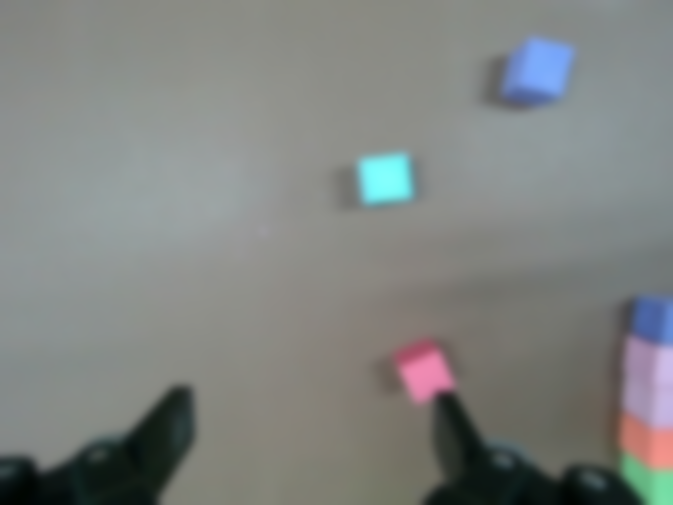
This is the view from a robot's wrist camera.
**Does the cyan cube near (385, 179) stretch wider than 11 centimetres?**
no

